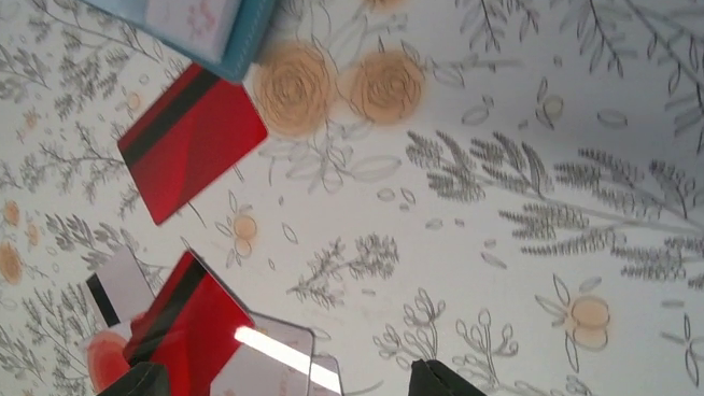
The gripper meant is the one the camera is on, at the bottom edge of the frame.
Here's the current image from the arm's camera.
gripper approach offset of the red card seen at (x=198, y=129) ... 15 cm
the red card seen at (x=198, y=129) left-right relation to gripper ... Left
